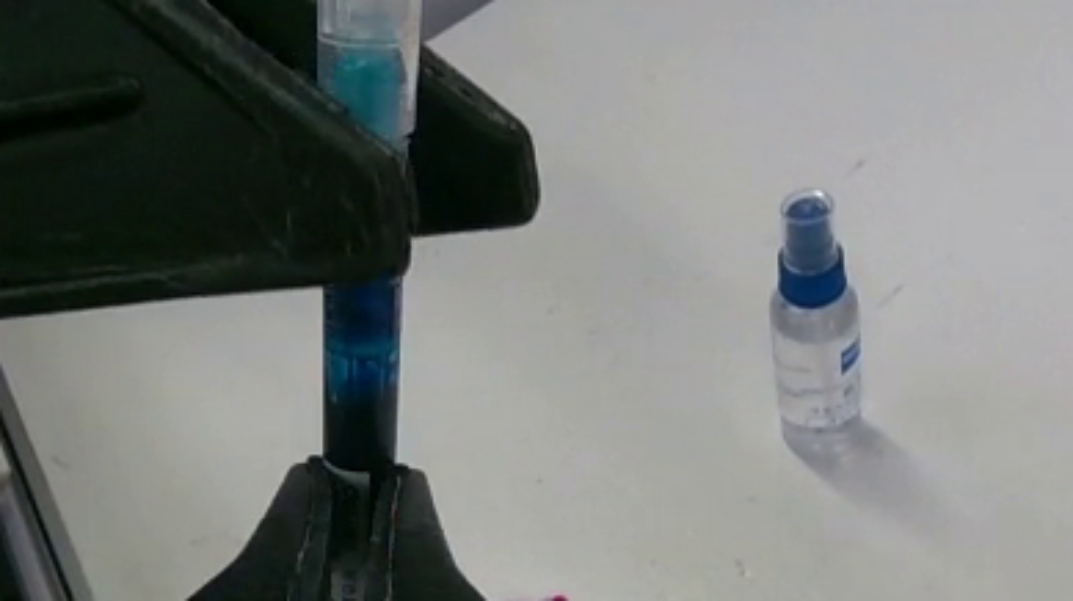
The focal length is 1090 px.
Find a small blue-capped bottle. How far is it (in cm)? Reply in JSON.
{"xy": [817, 318], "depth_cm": 38.5}
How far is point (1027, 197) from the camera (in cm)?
49.6
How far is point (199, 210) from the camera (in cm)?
12.3
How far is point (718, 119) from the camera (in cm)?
59.5
